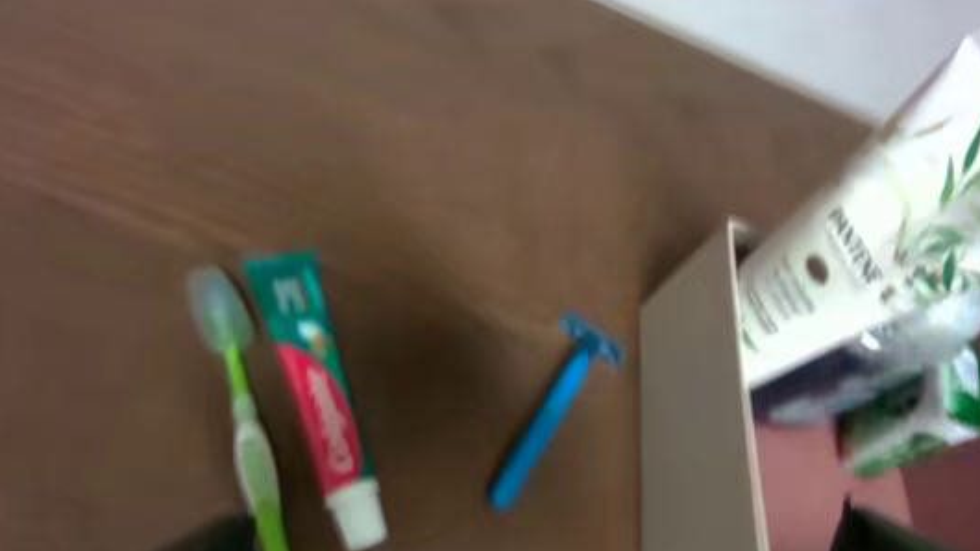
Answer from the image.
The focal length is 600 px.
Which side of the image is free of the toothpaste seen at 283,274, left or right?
right
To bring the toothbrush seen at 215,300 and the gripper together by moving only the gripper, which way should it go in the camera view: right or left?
left
